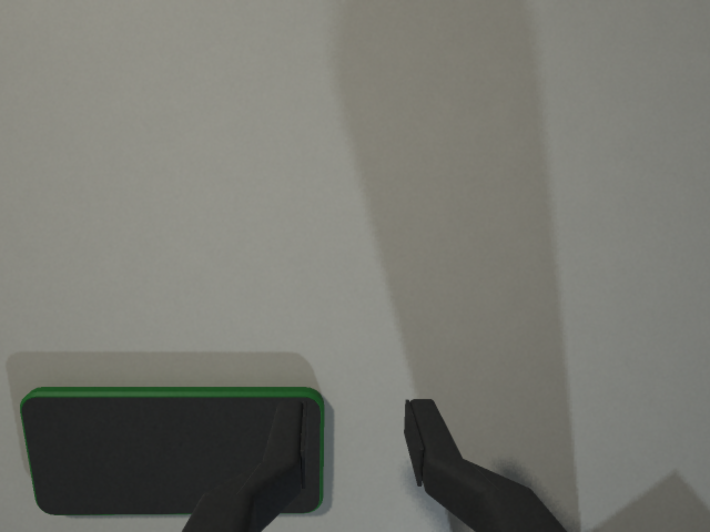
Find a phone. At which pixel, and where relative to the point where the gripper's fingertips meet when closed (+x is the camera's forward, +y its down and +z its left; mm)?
[155, 446], offset (67, 38, 100)

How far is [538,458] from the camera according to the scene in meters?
0.257

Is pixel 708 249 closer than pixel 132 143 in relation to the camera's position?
No

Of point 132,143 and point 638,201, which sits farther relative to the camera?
point 638,201

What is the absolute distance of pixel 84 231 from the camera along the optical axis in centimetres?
20.6

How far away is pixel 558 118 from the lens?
8.34 inches

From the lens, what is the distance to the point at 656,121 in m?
0.216

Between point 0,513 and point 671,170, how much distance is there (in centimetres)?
37.8

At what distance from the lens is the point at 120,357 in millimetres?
223

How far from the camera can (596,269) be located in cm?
23.2

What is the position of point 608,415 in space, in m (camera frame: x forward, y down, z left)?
(0.253, 0.078, -0.132)

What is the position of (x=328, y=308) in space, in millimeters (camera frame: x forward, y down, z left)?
(225, 21, 13)

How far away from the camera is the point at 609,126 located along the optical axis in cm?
21.5

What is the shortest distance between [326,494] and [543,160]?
0.662 ft

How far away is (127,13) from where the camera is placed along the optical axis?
0.186m

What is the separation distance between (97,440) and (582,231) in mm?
256

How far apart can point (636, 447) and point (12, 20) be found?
1.176 ft
